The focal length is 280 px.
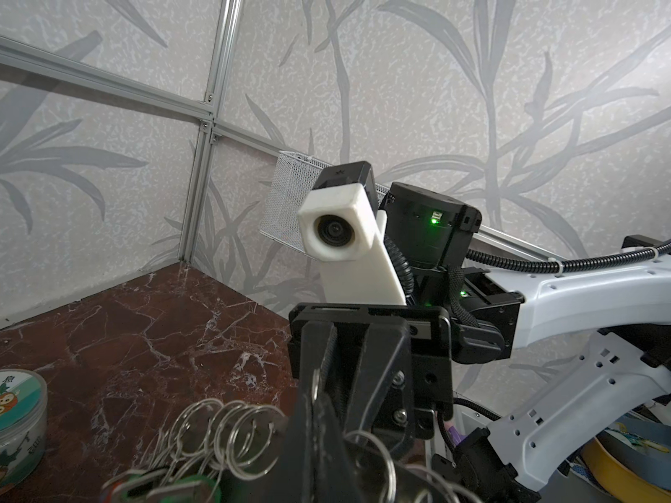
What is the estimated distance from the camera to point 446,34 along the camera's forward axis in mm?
574

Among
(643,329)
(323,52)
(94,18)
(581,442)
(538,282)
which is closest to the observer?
(538,282)

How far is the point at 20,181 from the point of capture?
401 mm

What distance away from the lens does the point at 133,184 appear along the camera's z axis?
0.588m

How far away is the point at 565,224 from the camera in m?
0.595

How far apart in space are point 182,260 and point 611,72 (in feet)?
3.365

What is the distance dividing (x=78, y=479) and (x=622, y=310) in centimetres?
59.4

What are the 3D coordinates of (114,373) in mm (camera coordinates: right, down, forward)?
(-352, 182, 422)

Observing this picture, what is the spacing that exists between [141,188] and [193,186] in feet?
0.492

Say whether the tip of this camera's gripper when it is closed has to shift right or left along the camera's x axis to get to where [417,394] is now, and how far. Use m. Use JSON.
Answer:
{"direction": "right", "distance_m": 0.055}

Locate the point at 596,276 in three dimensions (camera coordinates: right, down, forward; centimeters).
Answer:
(24.2, 2.2, 28.5)

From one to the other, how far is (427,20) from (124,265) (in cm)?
83.4

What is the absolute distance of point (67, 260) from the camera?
51.1cm

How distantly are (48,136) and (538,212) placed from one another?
0.888m

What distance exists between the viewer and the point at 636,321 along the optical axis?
0.957 feet

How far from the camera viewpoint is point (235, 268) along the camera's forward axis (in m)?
0.806

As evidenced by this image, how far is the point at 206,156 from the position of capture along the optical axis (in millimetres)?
728

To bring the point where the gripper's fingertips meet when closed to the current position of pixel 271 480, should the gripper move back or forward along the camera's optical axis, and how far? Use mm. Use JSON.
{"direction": "back", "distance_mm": 33}

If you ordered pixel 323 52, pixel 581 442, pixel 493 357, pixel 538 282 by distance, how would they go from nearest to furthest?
pixel 493 357
pixel 538 282
pixel 581 442
pixel 323 52

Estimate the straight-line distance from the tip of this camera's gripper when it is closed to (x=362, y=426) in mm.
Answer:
36

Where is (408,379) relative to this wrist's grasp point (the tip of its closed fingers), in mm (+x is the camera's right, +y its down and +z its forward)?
(46, 12, 57)

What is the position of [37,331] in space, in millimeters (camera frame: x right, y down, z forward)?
(-492, 124, 425)

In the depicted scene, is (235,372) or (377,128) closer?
(235,372)

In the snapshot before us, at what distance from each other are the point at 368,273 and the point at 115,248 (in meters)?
0.677

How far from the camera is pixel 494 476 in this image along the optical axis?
0.373 m

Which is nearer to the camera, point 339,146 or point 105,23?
point 105,23

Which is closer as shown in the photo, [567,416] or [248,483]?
[248,483]
